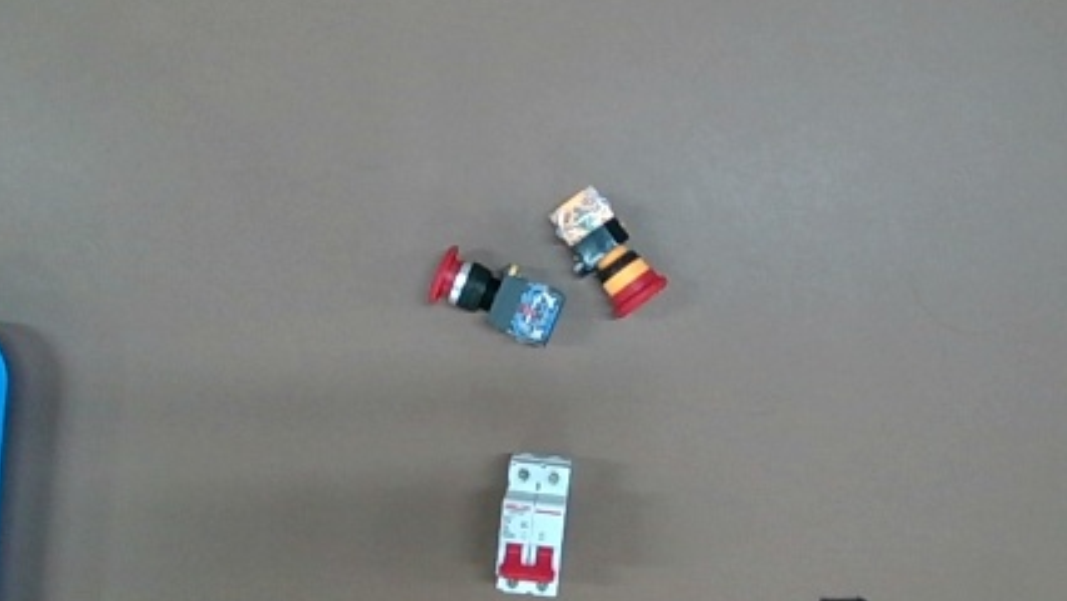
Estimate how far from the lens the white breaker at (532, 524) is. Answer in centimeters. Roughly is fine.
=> It's about 54 cm away.
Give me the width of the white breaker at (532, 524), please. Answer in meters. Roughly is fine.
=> Something like 0.04 m.
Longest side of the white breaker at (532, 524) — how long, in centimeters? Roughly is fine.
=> I'd put the white breaker at (532, 524) at 8 cm.
